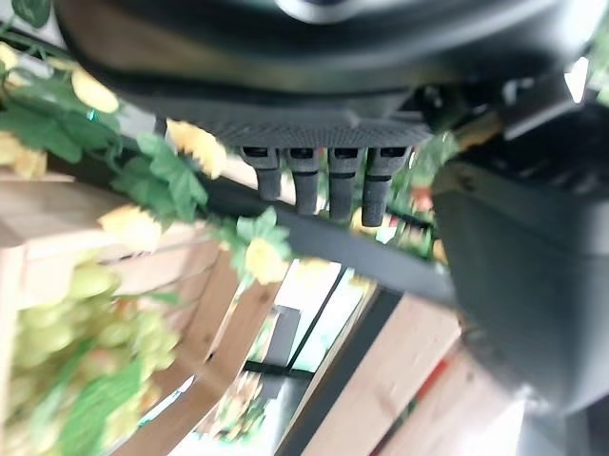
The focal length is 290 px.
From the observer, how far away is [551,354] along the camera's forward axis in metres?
0.065

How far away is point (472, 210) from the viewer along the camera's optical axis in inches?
2.58

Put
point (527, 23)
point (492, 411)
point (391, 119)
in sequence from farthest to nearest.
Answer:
point (492, 411) > point (391, 119) > point (527, 23)

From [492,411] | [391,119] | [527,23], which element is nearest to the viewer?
[527,23]

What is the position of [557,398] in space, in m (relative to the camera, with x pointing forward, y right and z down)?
(0.070, 0.057, 0.038)

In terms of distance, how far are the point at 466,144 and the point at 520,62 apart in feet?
0.060

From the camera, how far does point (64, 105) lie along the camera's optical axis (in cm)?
17.3

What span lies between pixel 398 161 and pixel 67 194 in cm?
18.7

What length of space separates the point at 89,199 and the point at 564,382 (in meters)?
0.226

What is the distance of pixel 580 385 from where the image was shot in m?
0.063

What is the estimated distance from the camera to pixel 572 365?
0.204ft

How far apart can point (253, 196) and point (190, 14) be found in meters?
0.165

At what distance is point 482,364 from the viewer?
90mm

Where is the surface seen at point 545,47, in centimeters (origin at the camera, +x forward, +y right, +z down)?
(4.3, 3.4, -2.8)

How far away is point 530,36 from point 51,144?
22.5 cm

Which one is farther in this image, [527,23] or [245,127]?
[245,127]

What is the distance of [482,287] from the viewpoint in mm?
74

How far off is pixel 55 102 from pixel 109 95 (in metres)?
0.039

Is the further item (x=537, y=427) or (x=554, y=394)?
(x=537, y=427)

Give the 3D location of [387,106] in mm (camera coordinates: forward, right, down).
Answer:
(57, 13, -25)

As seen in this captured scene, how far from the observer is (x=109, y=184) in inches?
7.27

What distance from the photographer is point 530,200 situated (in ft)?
0.171

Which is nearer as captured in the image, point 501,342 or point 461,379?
point 501,342
